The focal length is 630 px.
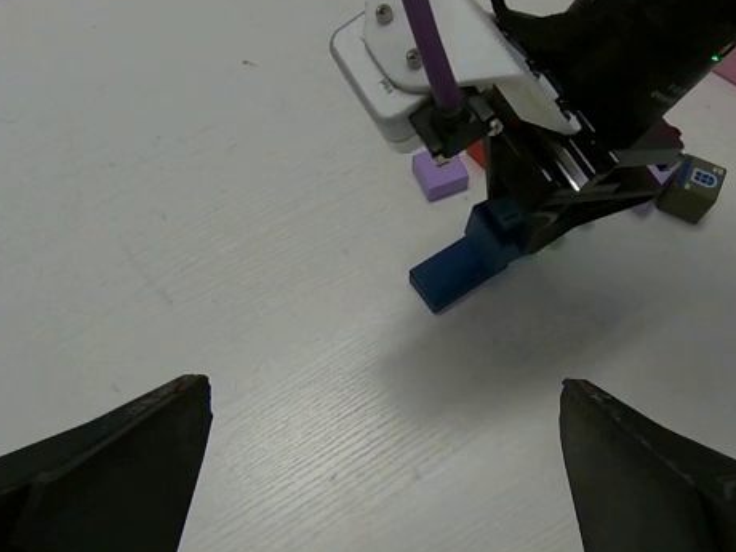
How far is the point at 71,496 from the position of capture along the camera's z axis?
3.57 inches

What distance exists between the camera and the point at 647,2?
0.212m

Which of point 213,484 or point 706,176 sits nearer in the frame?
point 213,484

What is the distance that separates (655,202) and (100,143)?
394 millimetres

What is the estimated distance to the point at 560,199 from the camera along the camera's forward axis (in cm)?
23.5

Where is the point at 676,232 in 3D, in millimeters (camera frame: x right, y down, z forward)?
(209, -29, 416)

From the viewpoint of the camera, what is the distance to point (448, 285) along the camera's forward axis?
0.391 meters

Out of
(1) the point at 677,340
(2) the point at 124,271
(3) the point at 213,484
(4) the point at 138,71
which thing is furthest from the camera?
(4) the point at 138,71

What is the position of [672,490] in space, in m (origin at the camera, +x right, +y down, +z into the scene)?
(0.042, 0.029, 0.081)

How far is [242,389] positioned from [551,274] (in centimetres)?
21.0

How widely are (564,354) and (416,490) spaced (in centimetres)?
12.4

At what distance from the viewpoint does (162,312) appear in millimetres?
407

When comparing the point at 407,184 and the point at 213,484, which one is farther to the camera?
the point at 407,184

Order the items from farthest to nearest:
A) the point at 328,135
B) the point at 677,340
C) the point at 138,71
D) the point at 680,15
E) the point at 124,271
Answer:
the point at 138,71 > the point at 328,135 > the point at 124,271 > the point at 677,340 > the point at 680,15

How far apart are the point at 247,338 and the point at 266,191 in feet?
0.353

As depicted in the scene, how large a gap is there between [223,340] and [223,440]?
64 mm

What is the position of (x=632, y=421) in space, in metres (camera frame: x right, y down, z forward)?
(0.047, 0.026, 0.107)

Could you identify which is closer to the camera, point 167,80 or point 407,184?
point 407,184

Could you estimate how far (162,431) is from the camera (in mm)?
123

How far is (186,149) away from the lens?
1.513 ft

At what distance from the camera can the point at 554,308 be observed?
1.303 feet

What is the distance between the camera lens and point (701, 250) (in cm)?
41.0

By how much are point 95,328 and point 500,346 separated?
0.256 metres
